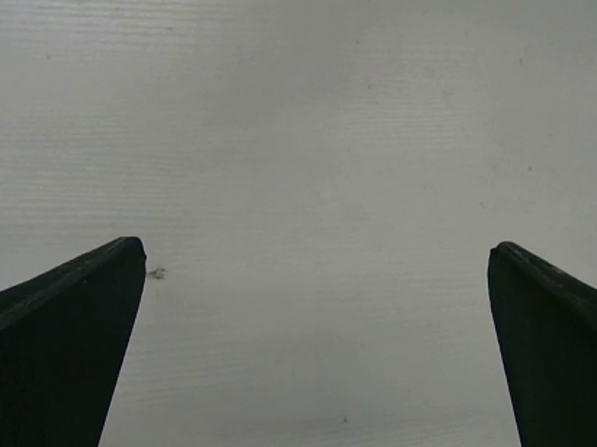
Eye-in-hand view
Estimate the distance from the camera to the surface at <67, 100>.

In this image, the depth of the surface at <67, 100> is roughly 11.4 inches.

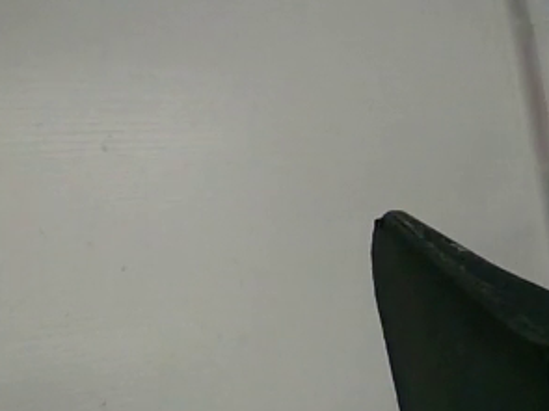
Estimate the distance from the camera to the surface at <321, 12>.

In this image, the depth of the surface at <321, 12> is roughly 19.1 inches.

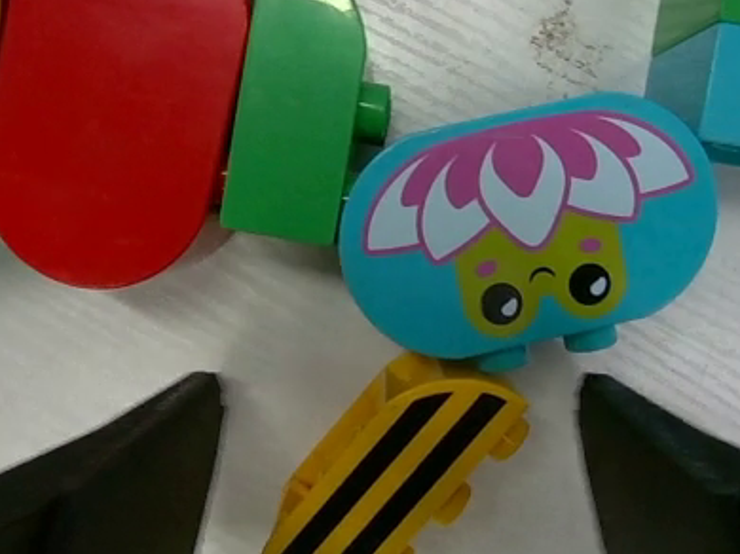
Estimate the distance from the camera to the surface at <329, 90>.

In this image, the depth of the surface at <329, 90> is roughly 4.7 inches.

